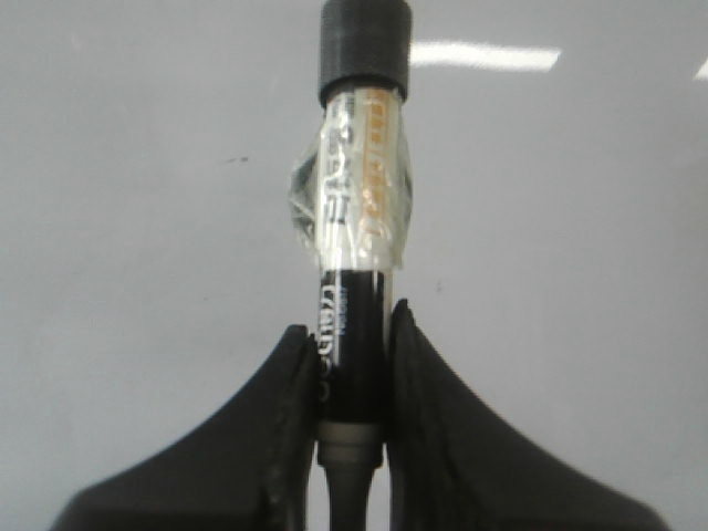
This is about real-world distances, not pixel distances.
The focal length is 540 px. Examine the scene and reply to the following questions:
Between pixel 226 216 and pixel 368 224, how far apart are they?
0.134 metres

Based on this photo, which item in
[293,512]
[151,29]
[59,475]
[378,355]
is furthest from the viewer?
[59,475]

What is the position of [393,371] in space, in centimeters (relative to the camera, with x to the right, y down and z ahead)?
(0.8, 2.7, 11.1)

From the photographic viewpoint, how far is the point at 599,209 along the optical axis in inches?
9.64

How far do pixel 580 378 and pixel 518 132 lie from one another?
0.127 metres

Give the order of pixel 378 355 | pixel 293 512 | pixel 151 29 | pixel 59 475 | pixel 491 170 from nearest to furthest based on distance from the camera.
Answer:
pixel 293 512 < pixel 378 355 < pixel 151 29 < pixel 491 170 < pixel 59 475

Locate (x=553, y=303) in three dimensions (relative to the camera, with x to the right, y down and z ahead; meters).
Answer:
(0.093, 0.030, 0.256)

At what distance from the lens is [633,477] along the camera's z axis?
0.288 m

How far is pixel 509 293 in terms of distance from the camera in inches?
9.98

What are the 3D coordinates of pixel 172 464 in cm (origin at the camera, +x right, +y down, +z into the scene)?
(-2.2, 2.7, 6.7)

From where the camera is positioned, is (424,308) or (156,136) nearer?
(156,136)

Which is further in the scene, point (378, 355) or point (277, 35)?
point (277, 35)

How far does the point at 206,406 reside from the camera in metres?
0.258

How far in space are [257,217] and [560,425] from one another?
0.183 meters

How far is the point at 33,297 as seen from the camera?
237 millimetres

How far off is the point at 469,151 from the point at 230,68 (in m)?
0.104

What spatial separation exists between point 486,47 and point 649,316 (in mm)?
151

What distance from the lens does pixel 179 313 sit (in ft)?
0.802

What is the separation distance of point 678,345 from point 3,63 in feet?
1.056

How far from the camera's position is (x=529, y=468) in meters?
0.070

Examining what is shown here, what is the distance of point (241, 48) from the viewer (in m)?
0.214

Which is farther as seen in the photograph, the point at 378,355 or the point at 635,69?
the point at 635,69

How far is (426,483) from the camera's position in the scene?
0.078 metres
